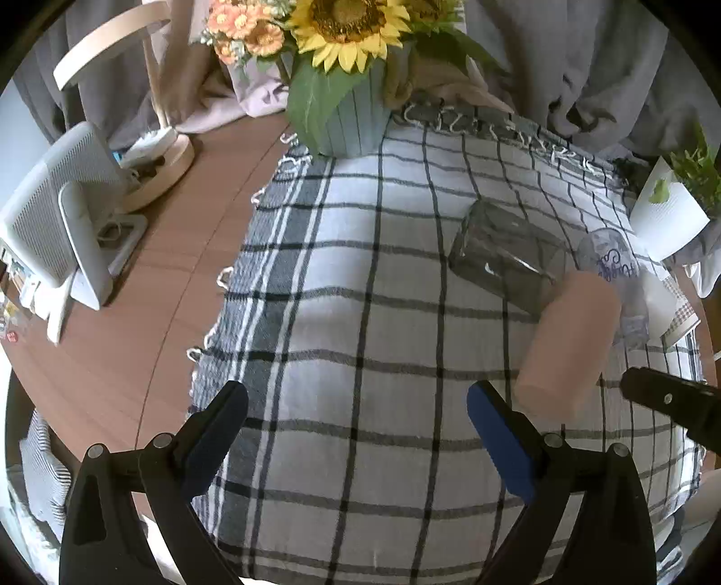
further back: the spot at <209, 466> or the cloth at <361, 279> ... cloth at <361, 279>
the spot at <302, 473> observed depth (millimeters) ... 164
nearest pick (the spot at <460, 264>, the spot at <228, 181>) ... spot at <460, 264>
the spot at <217, 203> range from camera (millimeters) ... 290
